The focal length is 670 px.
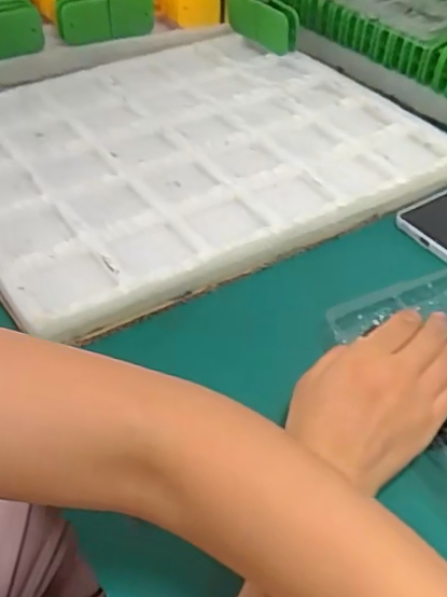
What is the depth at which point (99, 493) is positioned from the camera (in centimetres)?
26.5

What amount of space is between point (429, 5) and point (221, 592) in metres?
0.653

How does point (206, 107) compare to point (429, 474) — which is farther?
point (206, 107)

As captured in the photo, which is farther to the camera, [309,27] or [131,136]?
[309,27]

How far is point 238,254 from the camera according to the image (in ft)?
1.691

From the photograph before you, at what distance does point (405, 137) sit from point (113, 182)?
0.283 meters

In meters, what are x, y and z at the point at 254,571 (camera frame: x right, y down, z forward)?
(0.013, 0.111, 0.266)

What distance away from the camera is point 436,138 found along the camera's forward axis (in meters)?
0.650

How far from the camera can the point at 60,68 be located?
756mm

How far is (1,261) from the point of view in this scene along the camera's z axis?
1.626ft

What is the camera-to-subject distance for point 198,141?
628mm

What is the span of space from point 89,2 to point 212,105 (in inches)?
8.11

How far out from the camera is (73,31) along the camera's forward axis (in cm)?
75.5

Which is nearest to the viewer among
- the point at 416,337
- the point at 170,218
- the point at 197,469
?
the point at 197,469

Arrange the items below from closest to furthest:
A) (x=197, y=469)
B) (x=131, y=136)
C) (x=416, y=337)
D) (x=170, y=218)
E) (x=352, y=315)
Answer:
(x=197, y=469) < (x=416, y=337) < (x=352, y=315) < (x=170, y=218) < (x=131, y=136)

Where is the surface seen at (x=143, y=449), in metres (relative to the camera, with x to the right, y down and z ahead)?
(-0.031, 0.059, 0.259)

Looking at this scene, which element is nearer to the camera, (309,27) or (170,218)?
(170,218)

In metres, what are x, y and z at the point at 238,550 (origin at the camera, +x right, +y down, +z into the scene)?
(0.006, 0.101, 0.263)

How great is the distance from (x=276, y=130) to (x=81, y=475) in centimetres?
47.2

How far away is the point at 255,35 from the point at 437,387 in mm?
555

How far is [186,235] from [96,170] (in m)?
0.124

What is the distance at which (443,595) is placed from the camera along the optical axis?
0.244 meters

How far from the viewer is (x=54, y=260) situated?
499mm
